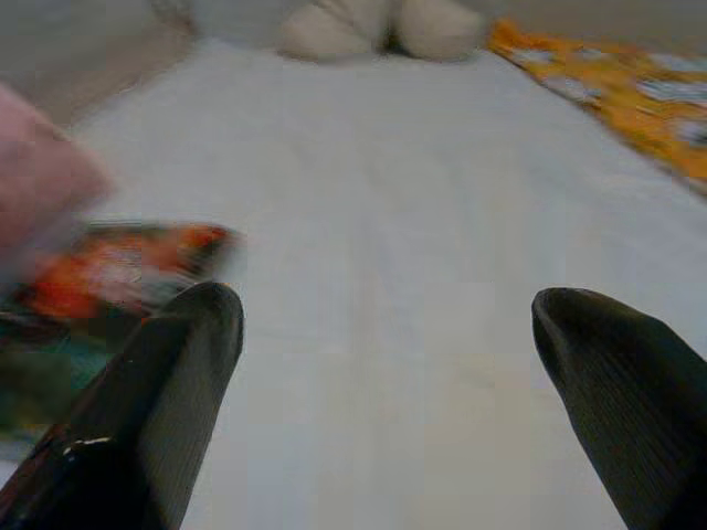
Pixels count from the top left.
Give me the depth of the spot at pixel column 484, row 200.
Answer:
472mm
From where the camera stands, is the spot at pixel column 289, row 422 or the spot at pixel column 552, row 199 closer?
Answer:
The spot at pixel column 289, row 422
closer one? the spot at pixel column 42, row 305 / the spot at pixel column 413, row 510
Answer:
The spot at pixel column 413, row 510
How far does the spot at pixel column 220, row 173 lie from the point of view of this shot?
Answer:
513mm
